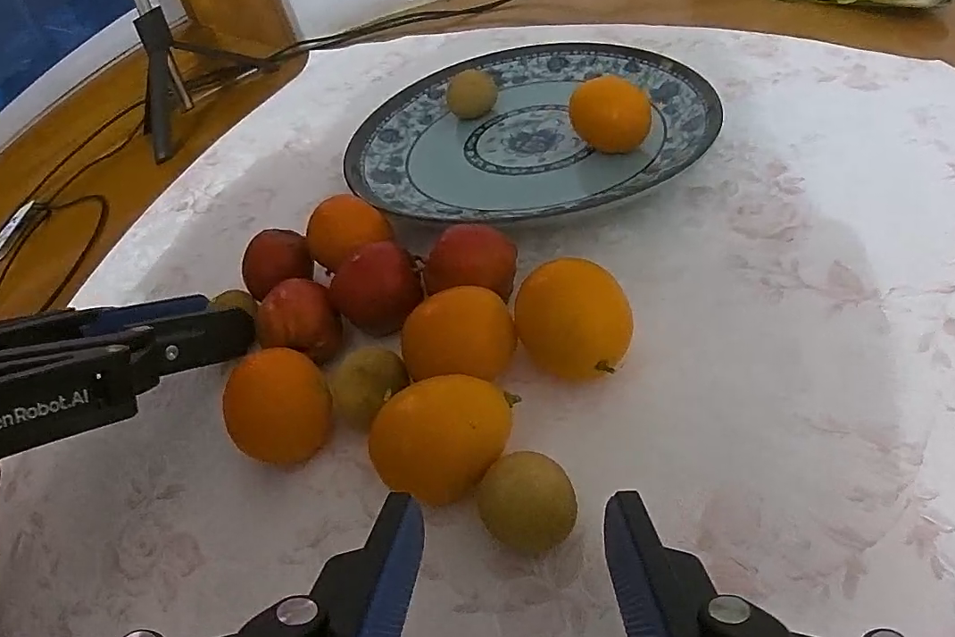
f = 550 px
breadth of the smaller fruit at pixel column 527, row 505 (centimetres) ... 2.5
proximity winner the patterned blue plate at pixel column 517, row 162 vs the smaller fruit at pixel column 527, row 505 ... smaller fruit
